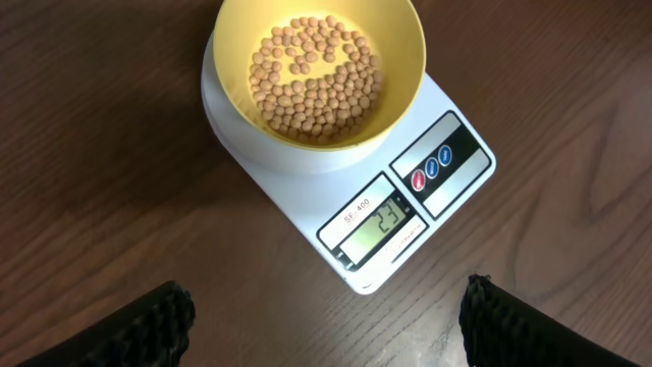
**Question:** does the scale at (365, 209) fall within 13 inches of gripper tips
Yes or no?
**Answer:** yes

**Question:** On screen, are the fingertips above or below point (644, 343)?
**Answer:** The fingertips appear above point (644, 343) in the picture.

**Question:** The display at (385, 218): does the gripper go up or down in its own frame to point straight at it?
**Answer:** For pointing at the display at (385, 218), the required vertical shift in the gripper's frame is down.

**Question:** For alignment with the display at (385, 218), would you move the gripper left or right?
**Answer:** The display at (385, 218)? right.

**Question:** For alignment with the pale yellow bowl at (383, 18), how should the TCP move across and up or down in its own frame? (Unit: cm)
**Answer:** Shift 3.6 centimeters to the right and 7.4 centimeters up.

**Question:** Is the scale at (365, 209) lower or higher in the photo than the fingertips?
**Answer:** The scale at (365, 209) is higher in the photo.

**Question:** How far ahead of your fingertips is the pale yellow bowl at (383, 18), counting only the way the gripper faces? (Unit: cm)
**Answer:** The pale yellow bowl at (383, 18): 16.6 centimeters.

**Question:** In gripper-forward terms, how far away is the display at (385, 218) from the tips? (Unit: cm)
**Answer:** 13.6 centimeters more.

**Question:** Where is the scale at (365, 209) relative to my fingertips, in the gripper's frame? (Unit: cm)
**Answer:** The hand-frame displacement from the fingertips to the scale at (365, 209) is 2.7 centimeters to the right, 5.0 centimeters down and 13.7 centimeters forward.

